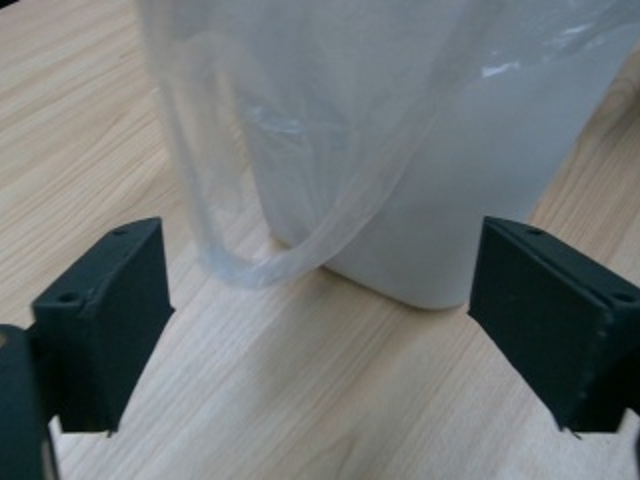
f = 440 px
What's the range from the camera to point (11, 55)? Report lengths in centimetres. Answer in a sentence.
I'd say 32.9 centimetres.

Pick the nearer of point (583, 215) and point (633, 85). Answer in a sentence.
Point (583, 215) is closest.

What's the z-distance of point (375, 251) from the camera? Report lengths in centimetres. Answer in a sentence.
Its depth is about 16.4 centimetres.

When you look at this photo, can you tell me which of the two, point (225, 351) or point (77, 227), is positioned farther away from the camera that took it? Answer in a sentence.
Point (77, 227) is more distant.

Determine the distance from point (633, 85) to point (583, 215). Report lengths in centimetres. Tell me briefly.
Best guess: 11.5 centimetres.

